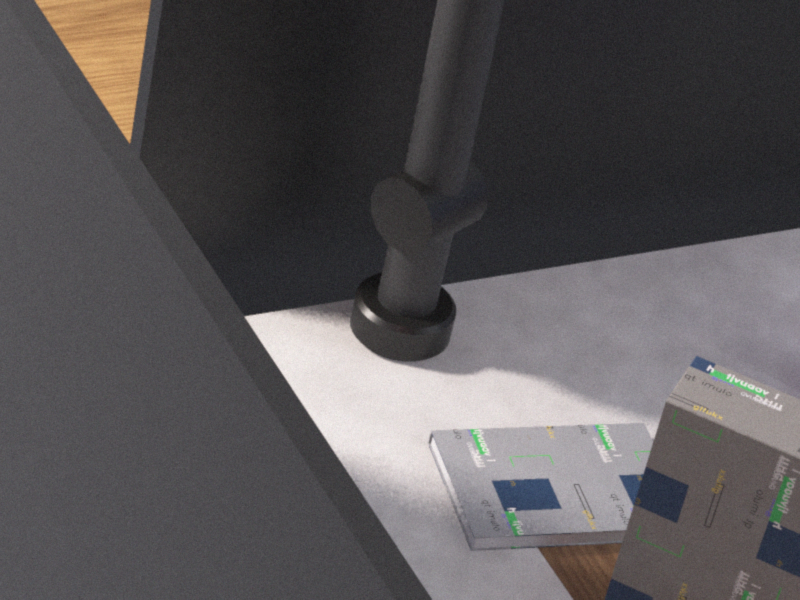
Measured from the camera, the book seen at (x=542, y=482) is 2.08 m away.
The real-world distance between the book seen at (x=542, y=482) and the surface at (x=641, y=497) is approximately 0.18 m.
The distance of the surface at (x=444, y=139) from the surface at (x=636, y=377) is about 0.29 m.
In this image, the depth of the surface at (x=486, y=500) is roughly 2.05 m.
Measured point to point, the surface at (x=639, y=459) and the surface at (x=445, y=108) are 0.32 m apart.
